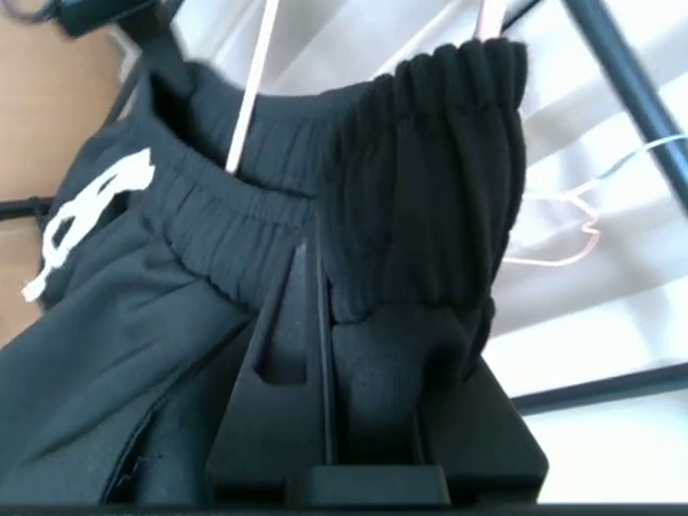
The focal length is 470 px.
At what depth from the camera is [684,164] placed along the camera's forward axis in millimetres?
396

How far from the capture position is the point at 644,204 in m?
0.594

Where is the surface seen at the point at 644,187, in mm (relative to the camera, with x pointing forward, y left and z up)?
(592, -370, 88)

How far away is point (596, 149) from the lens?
61.4 cm

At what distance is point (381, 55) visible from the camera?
29.13 inches

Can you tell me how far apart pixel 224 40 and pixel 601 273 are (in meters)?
0.783

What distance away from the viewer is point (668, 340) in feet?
1.956

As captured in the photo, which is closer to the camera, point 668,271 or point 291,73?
point 668,271

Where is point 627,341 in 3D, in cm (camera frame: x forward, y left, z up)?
(63.0, -37.2, -11.1)

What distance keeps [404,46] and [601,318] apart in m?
0.485

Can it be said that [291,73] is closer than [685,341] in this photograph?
No

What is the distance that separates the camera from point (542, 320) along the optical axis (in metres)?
0.703

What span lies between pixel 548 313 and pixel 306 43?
1.985 ft

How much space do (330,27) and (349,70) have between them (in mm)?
80

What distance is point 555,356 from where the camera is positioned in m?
0.701

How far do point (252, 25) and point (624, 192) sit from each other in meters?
0.685

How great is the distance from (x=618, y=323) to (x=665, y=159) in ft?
0.999

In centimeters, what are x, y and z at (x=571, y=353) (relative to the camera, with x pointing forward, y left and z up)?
(68.6, -32.6, -13.8)

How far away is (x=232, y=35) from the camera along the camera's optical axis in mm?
884

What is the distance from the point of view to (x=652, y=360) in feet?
2.011
